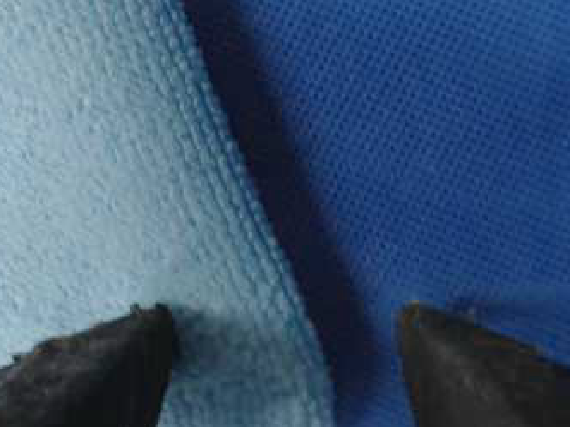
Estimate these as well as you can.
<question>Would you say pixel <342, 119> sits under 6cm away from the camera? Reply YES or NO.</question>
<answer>NO.</answer>
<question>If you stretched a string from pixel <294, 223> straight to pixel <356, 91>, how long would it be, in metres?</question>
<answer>About 0.020m.</answer>
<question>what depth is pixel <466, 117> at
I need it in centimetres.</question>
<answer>About 15.0cm.</answer>
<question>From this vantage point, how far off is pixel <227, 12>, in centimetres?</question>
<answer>About 15.3cm.</answer>
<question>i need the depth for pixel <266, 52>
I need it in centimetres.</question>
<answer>About 15.3cm.</answer>
